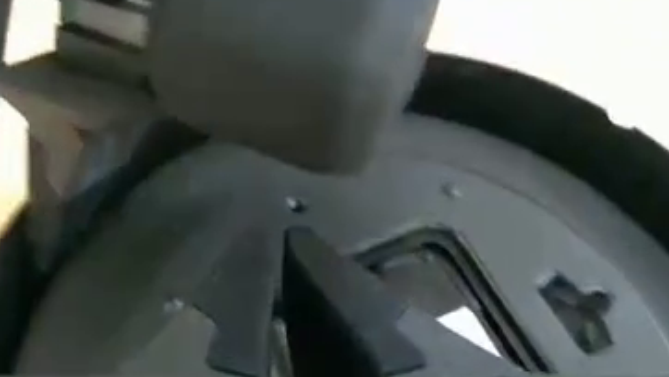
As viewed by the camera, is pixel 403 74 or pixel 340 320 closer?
pixel 340 320

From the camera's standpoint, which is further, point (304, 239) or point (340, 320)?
point (304, 239)

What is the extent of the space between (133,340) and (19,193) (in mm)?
91

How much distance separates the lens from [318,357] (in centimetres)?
8.0

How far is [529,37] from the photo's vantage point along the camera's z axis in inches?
10.03

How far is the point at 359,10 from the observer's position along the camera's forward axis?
88 millimetres

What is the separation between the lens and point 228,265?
87mm

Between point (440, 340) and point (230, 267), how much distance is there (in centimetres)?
3.2

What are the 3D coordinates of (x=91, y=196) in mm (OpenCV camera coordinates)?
(-60, 2, 142)

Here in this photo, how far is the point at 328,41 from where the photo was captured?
0.09 m

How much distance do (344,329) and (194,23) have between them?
51 millimetres

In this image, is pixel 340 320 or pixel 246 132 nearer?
pixel 340 320

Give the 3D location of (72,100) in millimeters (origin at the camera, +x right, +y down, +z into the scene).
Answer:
(-52, -18, 113)

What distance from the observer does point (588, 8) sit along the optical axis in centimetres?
26.8

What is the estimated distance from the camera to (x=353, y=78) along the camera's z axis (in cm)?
8.7

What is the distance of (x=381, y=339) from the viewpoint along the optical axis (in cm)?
6.8

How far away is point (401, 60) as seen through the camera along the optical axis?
0.300ft

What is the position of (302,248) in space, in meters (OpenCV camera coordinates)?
(-0.005, 0.009, 0.095)

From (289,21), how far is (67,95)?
0.177 ft
